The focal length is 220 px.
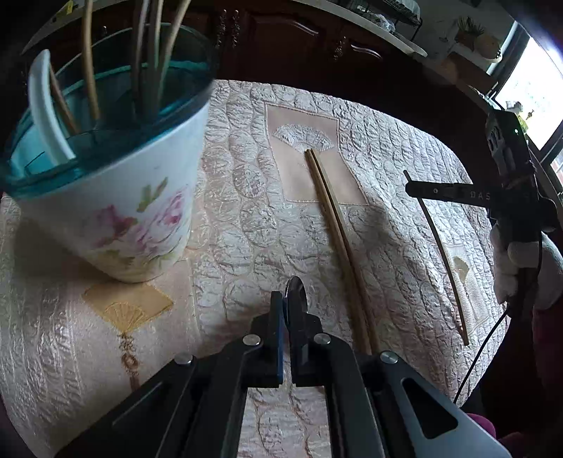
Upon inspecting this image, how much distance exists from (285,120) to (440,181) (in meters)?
0.320

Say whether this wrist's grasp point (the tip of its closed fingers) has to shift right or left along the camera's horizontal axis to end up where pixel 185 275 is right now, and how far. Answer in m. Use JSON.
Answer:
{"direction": "left", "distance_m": 0.067}

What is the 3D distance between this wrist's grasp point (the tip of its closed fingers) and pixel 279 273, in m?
0.032

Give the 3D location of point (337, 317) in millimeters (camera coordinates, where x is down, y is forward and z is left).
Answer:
(58, 156, -43)

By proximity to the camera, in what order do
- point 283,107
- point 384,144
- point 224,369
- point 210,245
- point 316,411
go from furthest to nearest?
point 384,144 → point 283,107 → point 210,245 → point 316,411 → point 224,369

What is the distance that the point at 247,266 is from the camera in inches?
6.17

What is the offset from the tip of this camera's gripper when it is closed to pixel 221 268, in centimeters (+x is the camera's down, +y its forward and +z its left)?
(-1.6, 2.0, 4.3)

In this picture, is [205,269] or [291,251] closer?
[205,269]

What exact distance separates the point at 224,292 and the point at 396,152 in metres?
0.321

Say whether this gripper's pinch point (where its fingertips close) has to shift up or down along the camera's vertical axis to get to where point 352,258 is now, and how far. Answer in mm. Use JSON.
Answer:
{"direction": "up", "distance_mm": 20}

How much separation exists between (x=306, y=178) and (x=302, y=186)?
1.5cm

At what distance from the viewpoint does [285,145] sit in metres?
0.230

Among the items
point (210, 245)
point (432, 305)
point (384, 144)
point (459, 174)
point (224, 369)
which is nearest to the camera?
point (224, 369)

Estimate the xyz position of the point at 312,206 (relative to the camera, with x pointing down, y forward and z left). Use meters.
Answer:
(-0.034, 0.204, -0.030)

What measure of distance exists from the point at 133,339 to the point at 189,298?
0.167 feet

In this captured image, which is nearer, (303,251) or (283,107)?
(303,251)

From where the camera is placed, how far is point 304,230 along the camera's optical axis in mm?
187

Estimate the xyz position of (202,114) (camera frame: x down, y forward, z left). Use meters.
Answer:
(-0.050, 0.070, 0.031)

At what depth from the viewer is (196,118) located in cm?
6.7

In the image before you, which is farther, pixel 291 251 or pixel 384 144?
pixel 384 144

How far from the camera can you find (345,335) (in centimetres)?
15.0

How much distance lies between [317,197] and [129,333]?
202 millimetres

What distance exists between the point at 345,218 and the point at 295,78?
75.8 cm

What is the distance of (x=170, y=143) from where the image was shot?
0.061m

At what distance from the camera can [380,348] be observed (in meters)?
0.149

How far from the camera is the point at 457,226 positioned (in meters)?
0.281

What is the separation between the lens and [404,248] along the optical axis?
0.214 meters
